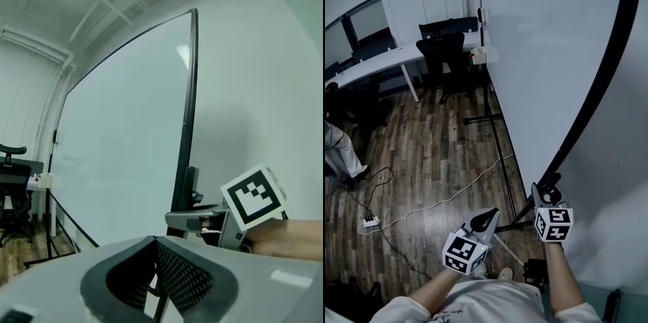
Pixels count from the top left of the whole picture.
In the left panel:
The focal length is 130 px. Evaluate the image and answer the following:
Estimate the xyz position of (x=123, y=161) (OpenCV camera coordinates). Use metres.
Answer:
(-0.106, 0.000, 0.352)

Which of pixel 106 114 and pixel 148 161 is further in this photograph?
pixel 106 114

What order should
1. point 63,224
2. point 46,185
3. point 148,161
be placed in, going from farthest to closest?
1. point 63,224
2. point 46,185
3. point 148,161

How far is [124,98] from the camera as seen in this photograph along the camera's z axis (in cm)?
40.6

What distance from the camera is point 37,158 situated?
1586mm

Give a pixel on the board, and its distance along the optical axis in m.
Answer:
[119, 127], 0.391 m

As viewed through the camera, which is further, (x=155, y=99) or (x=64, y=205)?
(x=64, y=205)

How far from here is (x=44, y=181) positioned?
80.0 centimetres

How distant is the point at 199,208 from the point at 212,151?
1.286ft

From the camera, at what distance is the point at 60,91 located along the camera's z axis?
1.87 m

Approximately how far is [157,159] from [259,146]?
0.45m

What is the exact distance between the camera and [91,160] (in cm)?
46.3

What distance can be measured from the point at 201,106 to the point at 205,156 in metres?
0.26

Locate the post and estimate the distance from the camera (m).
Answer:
(189, 110), 0.261 m

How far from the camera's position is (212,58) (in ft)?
2.15

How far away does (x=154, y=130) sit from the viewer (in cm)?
31.7

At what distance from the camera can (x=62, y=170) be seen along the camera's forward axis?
0.68m

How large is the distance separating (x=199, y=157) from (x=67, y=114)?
3.201 ft

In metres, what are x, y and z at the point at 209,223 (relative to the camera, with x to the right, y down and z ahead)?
(0.078, 0.098, 0.187)
